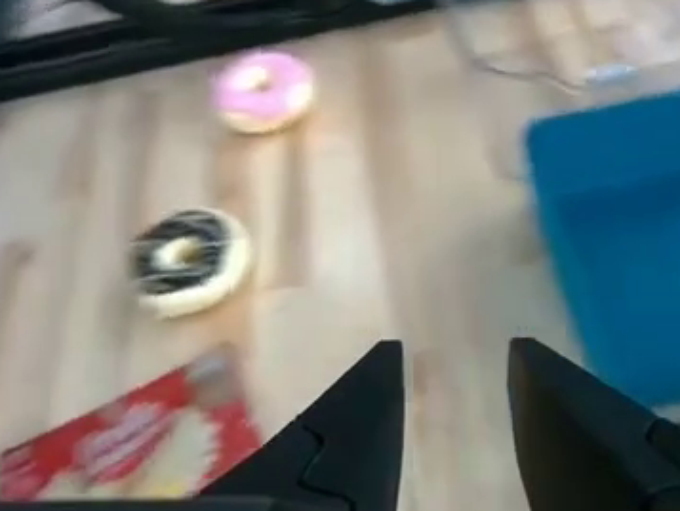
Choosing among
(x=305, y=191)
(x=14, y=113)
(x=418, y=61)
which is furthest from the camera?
(x=14, y=113)

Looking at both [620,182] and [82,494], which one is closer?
[82,494]

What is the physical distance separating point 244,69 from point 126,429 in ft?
1.021

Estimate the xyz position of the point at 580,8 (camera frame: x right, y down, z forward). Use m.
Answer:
(0.218, -0.224, 0.543)

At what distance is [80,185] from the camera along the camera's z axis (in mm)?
546

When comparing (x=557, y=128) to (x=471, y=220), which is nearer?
(x=557, y=128)

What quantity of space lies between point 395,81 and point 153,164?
21.8 cm

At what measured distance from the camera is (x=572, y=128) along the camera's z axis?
1.272ft

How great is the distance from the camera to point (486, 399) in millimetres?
359

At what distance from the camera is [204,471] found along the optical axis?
0.357 meters

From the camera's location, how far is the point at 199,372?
39.4 centimetres

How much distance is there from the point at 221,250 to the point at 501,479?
0.235m

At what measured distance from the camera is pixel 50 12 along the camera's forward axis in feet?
2.313

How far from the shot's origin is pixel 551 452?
0.266ft

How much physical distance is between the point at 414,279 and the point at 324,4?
0.303m

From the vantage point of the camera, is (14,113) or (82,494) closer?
(82,494)

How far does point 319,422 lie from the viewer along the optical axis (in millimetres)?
74

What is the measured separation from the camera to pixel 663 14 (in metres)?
0.516

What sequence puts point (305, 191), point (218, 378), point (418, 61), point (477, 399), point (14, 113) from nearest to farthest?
point (477, 399) < point (218, 378) < point (305, 191) < point (418, 61) < point (14, 113)

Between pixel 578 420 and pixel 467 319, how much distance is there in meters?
0.326

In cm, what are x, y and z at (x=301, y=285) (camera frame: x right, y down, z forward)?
(-2.5, 2.1, 43.7)

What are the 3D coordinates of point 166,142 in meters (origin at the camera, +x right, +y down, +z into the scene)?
(-0.147, -0.098, 0.556)

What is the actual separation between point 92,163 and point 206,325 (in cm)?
21.6
